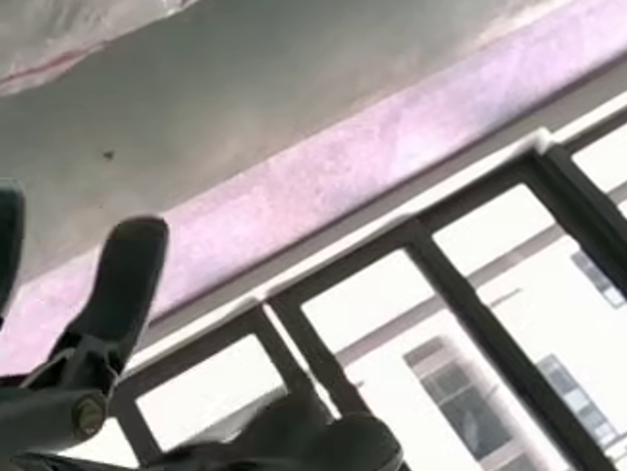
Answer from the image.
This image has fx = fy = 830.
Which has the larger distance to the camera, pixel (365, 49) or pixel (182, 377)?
Pixel (182, 377)
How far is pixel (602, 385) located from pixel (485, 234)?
72 centimeters
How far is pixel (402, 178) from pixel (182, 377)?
113 centimeters
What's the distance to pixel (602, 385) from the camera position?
328 centimeters
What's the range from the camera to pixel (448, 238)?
353 centimeters
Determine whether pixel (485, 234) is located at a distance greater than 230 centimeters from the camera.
Yes
